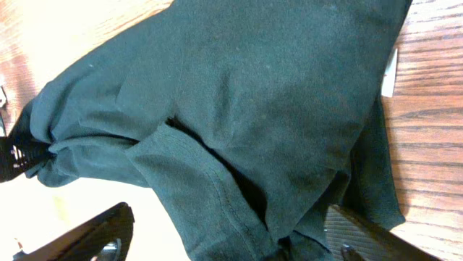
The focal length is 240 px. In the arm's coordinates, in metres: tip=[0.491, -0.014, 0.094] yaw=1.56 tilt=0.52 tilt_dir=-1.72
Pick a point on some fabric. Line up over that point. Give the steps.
Fabric: at (218, 109)
Going straight down, the gripper lands at: (281, 152)
Offset right in the picture ≈ -0.050 m
Offset up in the picture ≈ 0.019 m
Picture right, in the arm's axes = (cos(yaw), sin(yaw)) = (cos(1.56), sin(1.56)) = (0.011, 1.000)
Picture up, in the arm's axes = (-sin(yaw), cos(yaw)) = (-1.000, 0.011)
Move = offset right × picture right + offset up × picture up = -0.050 × (0.011, 1.000) + 0.019 × (-1.000, 0.011) = (-0.020, -0.050) m
New position = tip + move = (0.491, -0.014) + (-0.020, -0.050) = (0.471, -0.064) m
Distance to move = √((-0.020)² + (-0.050)²) = 0.054 m
Already lined up (within 0.02 m)? 0.054 ≥ 0.02, so no
